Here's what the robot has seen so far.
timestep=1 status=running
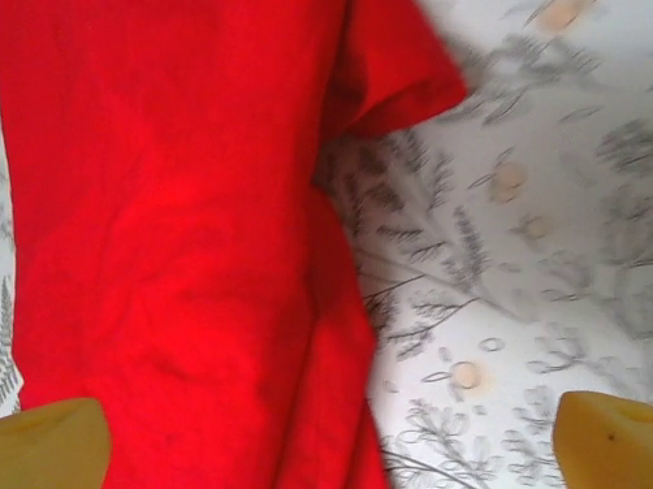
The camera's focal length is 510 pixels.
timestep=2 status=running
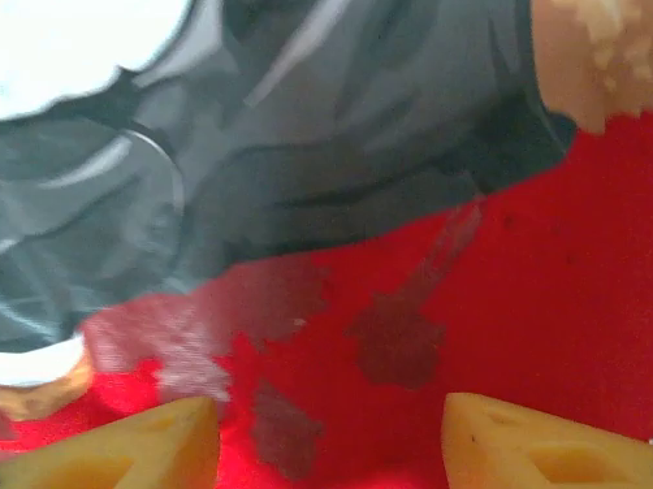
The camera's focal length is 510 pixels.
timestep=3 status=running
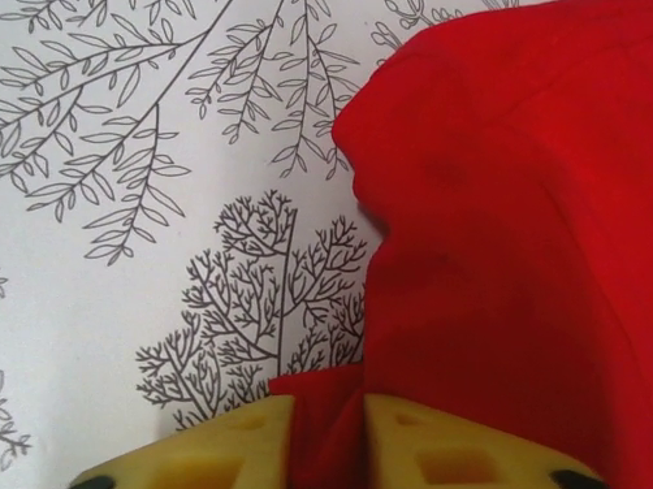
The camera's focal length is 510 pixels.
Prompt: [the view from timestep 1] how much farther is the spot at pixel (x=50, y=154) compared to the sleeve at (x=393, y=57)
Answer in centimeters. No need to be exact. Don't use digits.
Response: eight centimetres

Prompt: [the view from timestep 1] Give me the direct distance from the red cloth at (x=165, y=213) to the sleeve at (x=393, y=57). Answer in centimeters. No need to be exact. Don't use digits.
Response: ten centimetres

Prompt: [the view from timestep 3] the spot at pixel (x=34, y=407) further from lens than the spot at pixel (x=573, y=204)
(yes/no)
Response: no

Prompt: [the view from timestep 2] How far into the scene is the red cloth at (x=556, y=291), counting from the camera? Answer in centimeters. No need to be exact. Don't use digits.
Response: nine centimetres

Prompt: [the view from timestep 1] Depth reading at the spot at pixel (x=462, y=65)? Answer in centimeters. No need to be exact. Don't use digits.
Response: nineteen centimetres

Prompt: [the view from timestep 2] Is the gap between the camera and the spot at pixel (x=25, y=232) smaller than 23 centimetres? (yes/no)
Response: yes

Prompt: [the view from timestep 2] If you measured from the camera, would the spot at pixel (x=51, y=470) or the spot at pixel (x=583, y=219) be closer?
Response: the spot at pixel (x=51, y=470)

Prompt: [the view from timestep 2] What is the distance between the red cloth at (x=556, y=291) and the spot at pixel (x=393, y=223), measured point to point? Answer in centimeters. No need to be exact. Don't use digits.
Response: three centimetres

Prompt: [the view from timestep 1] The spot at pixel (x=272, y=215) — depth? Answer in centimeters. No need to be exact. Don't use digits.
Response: seventeen centimetres

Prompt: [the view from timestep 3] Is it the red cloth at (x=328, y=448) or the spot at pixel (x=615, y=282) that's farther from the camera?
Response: the spot at pixel (x=615, y=282)

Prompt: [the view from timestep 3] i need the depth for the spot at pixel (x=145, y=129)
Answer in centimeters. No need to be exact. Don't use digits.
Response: ten centimetres

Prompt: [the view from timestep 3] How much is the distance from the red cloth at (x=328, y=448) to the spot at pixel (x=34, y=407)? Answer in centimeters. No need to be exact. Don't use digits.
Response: five centimetres

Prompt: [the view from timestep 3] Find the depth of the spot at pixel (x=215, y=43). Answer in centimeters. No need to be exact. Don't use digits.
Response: eleven centimetres

